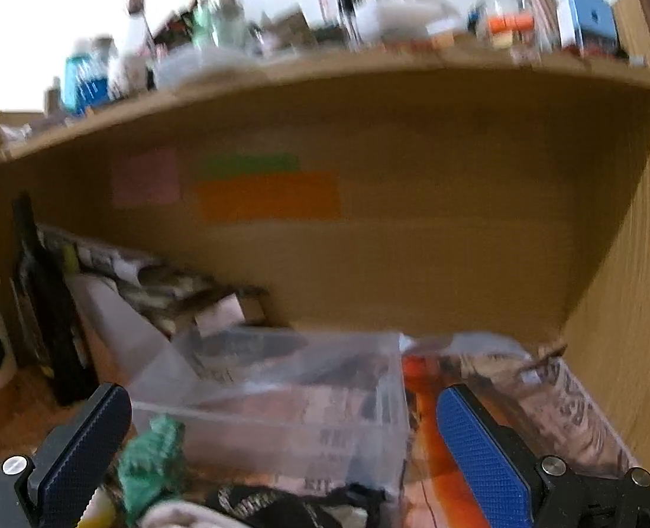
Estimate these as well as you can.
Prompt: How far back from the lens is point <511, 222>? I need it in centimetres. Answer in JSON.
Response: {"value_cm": 42}

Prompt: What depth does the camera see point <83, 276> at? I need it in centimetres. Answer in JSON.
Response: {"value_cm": 41}

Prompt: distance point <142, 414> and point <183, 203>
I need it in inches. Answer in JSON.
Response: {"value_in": 13}

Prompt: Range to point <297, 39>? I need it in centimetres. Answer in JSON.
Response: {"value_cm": 22}

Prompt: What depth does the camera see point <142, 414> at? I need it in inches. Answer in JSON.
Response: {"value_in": 11}

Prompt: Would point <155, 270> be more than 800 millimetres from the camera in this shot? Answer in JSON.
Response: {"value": false}

